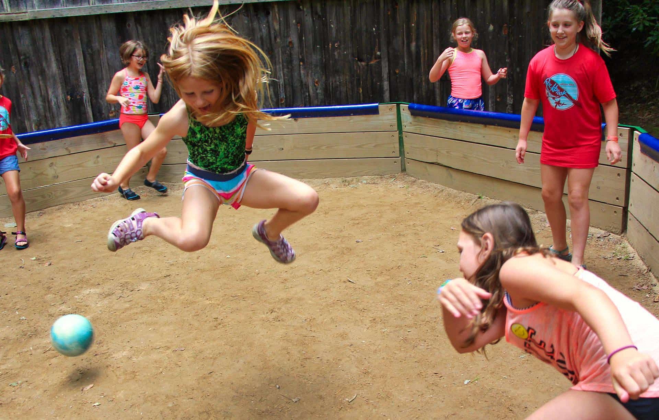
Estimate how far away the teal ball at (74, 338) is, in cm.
314.8
